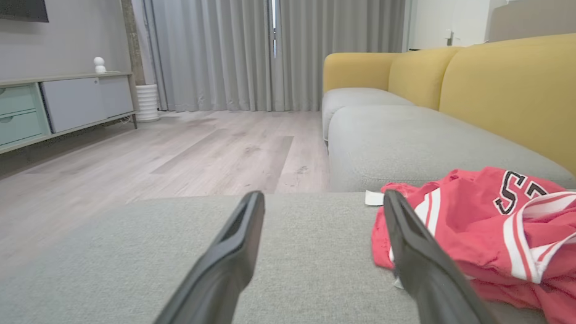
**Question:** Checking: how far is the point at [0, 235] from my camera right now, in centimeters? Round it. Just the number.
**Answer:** 117

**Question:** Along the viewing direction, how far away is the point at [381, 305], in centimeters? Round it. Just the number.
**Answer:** 24

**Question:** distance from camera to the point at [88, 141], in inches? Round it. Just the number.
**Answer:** 98

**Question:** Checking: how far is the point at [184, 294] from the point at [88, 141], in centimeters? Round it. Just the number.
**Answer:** 288

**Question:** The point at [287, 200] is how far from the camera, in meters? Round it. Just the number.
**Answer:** 0.46

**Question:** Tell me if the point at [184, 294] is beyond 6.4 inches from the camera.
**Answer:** nope

